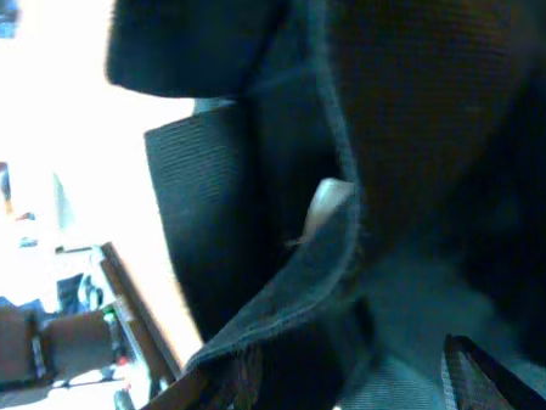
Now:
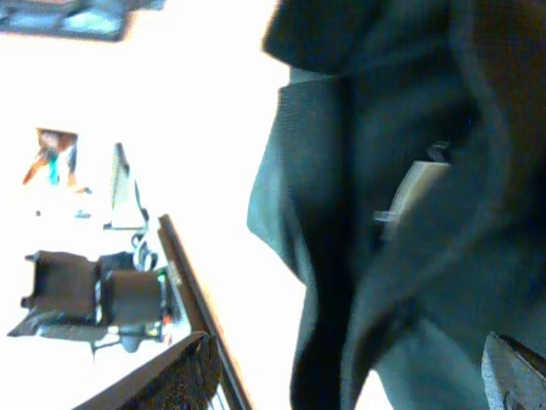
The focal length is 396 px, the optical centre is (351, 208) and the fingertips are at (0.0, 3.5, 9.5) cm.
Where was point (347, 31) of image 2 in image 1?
[243, 40]
